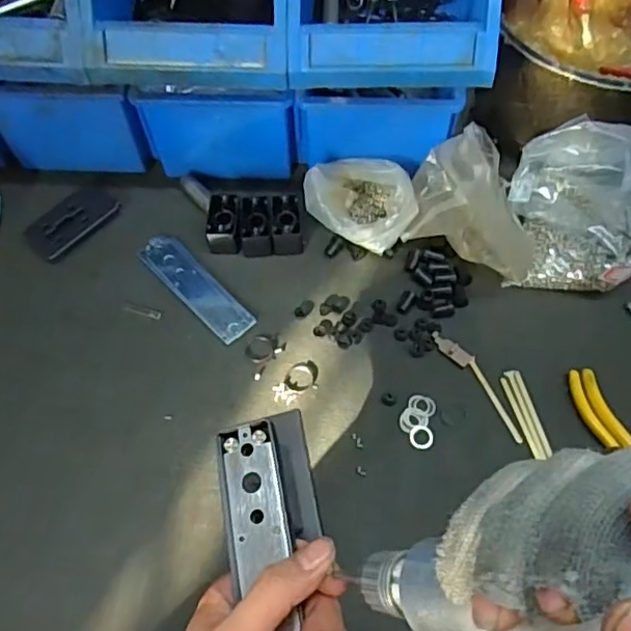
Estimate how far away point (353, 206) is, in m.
0.562
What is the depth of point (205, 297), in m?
0.567
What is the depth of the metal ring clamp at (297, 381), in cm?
52.2
